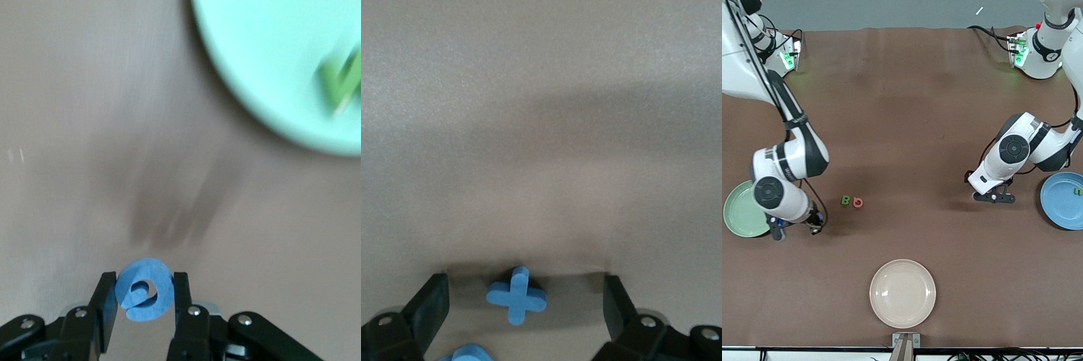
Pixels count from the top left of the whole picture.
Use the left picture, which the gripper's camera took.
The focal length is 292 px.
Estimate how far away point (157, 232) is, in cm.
19.2
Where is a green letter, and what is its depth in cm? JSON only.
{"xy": [348, 78], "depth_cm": 17.1}
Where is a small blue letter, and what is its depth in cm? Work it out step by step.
Position in the image: (141, 290)
Edge pixels: (132, 262), (159, 316)
Span in the image = sqrt((159 - 132)**2 + (316 - 262)**2) = 60 px
True span ~ 3.1 cm
Distance = focal length * true span / span in the image = 292 * 3.1 / 60 = 15.1 cm
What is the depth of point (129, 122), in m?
0.178
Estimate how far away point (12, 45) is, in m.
0.167
